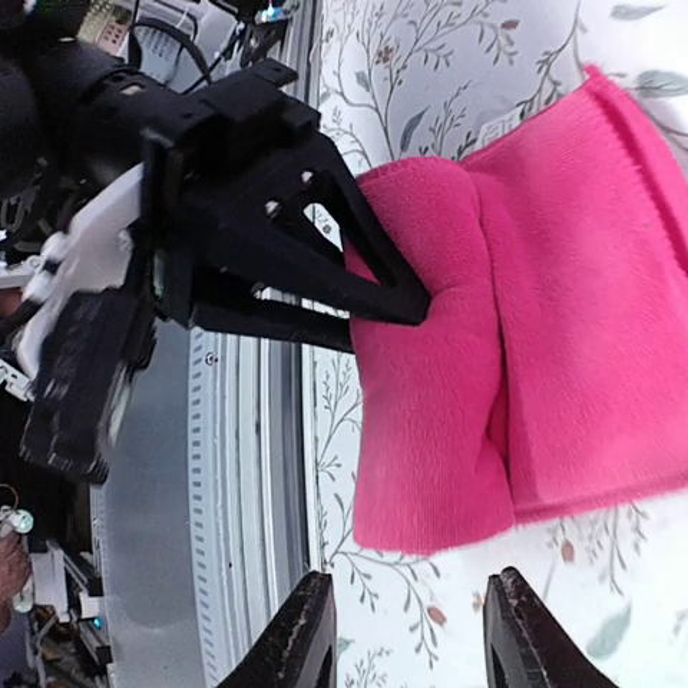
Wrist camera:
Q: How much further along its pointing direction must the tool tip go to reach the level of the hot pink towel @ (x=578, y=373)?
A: 0.070 m.
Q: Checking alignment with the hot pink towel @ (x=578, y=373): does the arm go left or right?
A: Right.
